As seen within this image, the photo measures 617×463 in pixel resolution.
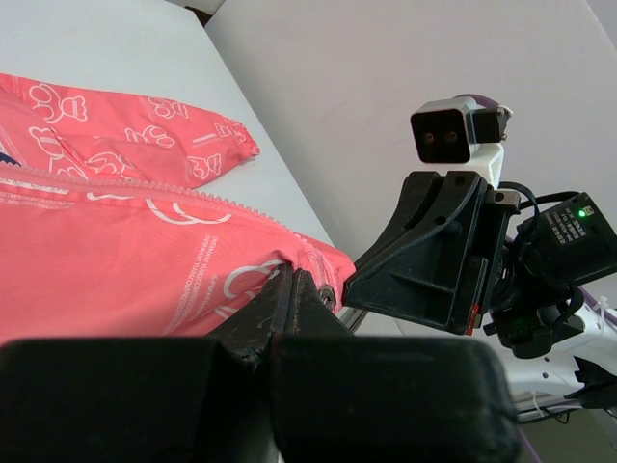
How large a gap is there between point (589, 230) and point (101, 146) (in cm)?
46.3

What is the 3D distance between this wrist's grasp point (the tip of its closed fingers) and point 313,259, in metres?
0.01

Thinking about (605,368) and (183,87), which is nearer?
(605,368)

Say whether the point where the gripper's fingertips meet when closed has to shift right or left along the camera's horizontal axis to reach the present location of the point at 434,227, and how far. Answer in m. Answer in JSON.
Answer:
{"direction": "right", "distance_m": 0.081}

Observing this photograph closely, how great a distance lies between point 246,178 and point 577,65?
0.55m

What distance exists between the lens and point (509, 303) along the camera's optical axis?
311mm

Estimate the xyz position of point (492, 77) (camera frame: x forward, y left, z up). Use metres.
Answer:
(0.632, -0.309, 0.265)

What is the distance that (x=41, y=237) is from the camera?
0.16m

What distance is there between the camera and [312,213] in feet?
2.57

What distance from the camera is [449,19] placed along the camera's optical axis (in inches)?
25.23

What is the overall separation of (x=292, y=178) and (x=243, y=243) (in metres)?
0.65

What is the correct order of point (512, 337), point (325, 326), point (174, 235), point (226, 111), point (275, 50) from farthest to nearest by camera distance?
point (275, 50)
point (226, 111)
point (512, 337)
point (174, 235)
point (325, 326)

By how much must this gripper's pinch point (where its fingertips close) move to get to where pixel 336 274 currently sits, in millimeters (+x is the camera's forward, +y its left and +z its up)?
(35, -20, -2)

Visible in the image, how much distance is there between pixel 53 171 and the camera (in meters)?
0.36

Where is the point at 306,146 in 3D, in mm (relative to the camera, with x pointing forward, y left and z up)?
(827, 5, 194)

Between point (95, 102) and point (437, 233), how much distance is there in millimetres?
438

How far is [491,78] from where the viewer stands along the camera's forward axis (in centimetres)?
63.3

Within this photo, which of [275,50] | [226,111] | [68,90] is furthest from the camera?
[275,50]

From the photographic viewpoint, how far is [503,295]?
0.953 feet

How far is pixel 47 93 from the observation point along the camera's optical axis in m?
0.40

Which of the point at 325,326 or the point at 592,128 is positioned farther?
the point at 592,128

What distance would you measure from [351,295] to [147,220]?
0.10m

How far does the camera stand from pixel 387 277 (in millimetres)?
212

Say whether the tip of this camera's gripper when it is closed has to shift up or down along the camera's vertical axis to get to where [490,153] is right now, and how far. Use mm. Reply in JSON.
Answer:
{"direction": "up", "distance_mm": 75}

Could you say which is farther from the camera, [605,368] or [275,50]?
[275,50]

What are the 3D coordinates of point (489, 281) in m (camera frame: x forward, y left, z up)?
(0.235, -0.113, -0.029)

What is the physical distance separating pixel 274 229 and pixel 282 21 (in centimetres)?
76.9
